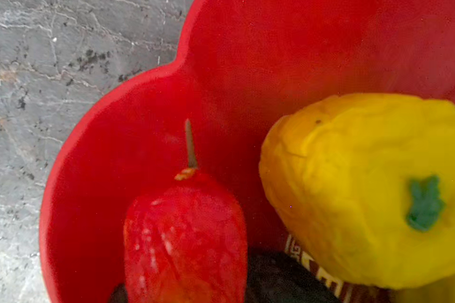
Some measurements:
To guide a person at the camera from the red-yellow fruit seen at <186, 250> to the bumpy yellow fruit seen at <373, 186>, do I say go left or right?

Right

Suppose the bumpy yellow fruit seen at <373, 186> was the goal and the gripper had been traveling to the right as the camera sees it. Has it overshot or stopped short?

Stopped short

